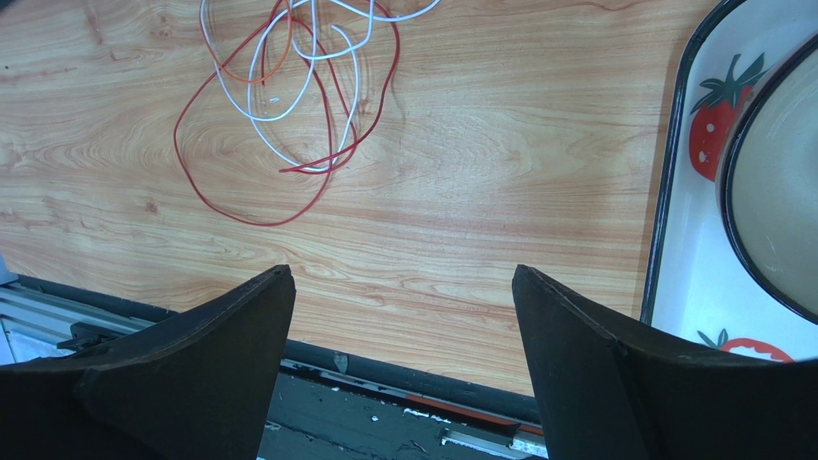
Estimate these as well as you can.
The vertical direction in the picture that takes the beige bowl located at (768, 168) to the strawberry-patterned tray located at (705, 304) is down.
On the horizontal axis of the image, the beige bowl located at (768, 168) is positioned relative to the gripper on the right.
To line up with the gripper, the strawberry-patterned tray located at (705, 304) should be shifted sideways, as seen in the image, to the left.
